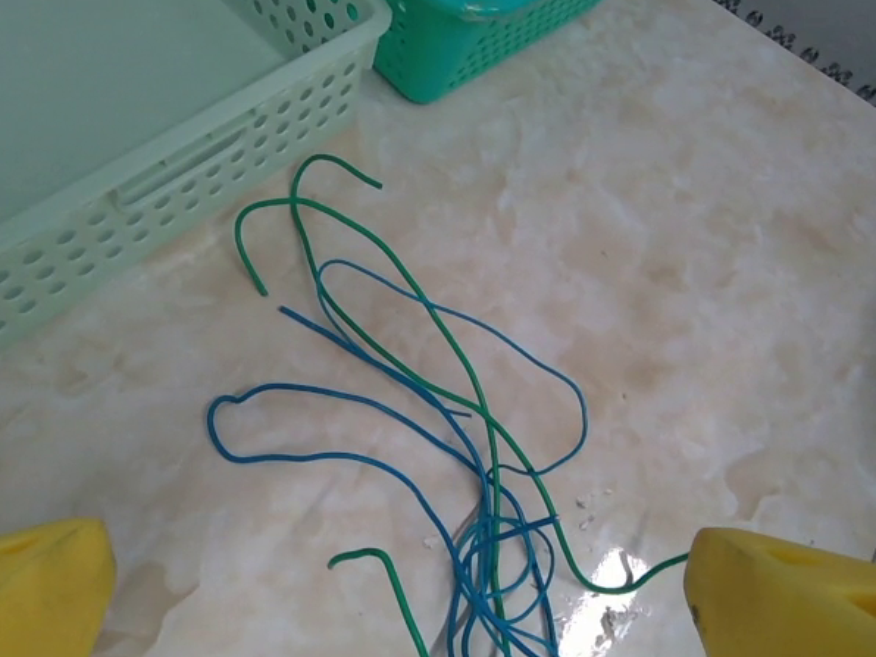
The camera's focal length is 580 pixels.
1. Can you say whether moving the gripper left would take it toward the teal basket at (x=453, y=31)?
nope
2. Gripper stays still; the white basket at (x=127, y=109) moves. Left or right in the image to align?
right
